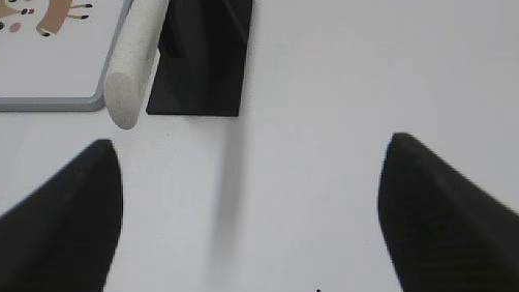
### Question for the scene: gripper goes 200 mm ahead in its facing direction — is the handle still beyond it? Answer in JSON.
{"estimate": false}

### I need to center on the handle. Shift left or right? Answer in JSON.
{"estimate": "left"}

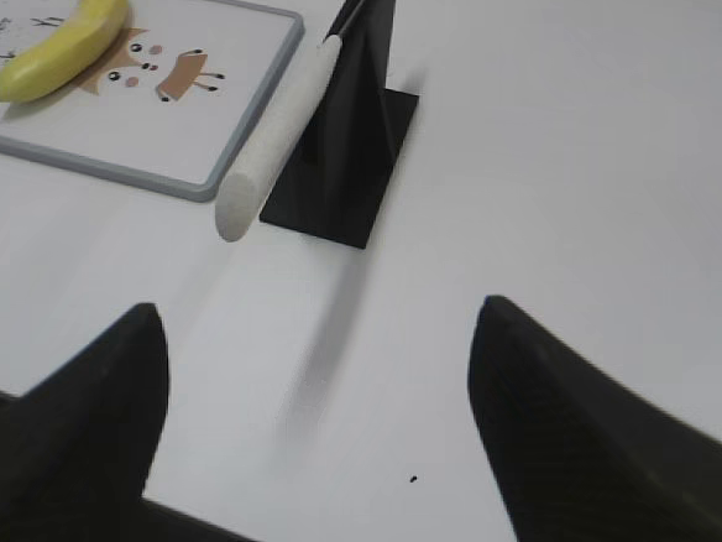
### Question for the scene: gripper goes 100 mm ahead in its facing direction — is the knife still beyond it? Answer in JSON.
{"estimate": true}

### I need to center on the knife. Shift left or right? Answer in JSON.
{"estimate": "left"}

